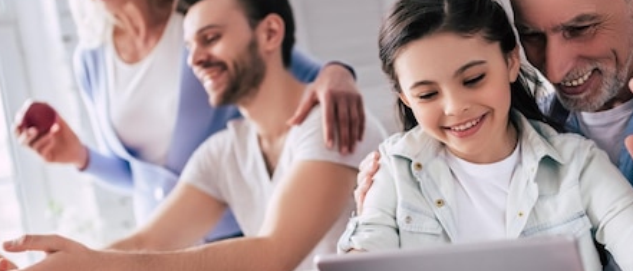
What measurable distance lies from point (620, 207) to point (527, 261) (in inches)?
14.1

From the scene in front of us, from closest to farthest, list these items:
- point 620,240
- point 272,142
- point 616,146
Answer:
point 620,240 < point 616,146 < point 272,142

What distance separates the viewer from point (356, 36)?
8.43 ft

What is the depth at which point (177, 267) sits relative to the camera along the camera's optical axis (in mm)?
1590

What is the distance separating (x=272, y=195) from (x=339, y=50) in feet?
2.38

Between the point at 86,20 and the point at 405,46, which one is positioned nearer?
the point at 405,46

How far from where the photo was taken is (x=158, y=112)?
249cm

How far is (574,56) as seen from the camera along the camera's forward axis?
1254mm

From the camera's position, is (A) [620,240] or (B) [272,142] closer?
(A) [620,240]

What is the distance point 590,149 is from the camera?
114 cm

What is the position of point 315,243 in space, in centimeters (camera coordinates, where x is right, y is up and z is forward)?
(0, -25, 184)

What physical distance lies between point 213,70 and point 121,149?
0.46 m

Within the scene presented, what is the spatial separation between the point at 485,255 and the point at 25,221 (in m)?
1.89

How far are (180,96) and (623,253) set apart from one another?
5.50 feet

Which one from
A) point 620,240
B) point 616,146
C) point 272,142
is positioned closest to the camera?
point 620,240

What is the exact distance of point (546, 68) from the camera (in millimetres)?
1274

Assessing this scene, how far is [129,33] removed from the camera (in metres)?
2.47

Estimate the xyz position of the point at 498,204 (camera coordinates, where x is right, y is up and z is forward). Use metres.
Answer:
(0.28, -0.11, 1.18)

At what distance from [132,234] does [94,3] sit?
2.68 feet

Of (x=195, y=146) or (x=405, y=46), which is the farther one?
(x=195, y=146)

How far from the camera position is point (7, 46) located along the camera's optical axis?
2364 millimetres

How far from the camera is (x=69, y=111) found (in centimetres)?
258

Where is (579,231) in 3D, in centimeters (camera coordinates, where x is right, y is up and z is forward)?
(38, -14, 109)
